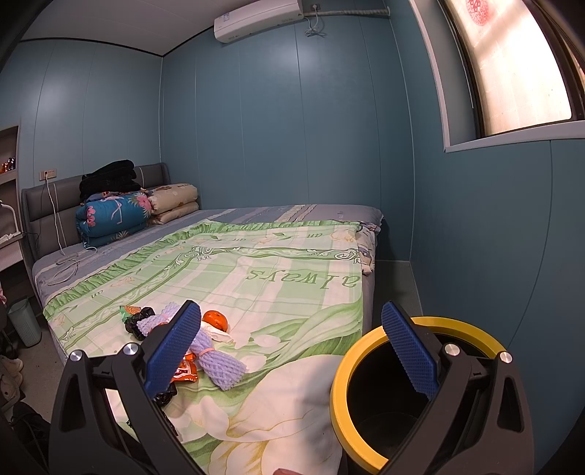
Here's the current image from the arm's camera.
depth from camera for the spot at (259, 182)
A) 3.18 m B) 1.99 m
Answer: B
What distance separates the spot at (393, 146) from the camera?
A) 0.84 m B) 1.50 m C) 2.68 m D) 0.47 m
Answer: B
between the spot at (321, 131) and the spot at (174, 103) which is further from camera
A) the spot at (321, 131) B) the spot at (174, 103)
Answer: B
